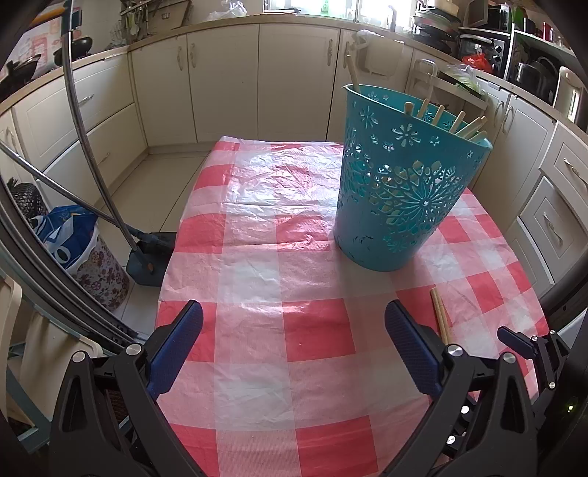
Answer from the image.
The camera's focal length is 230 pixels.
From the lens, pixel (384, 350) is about 17 cm away.
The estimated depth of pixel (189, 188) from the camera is 99 cm.
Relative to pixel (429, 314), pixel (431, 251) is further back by 6 cm.
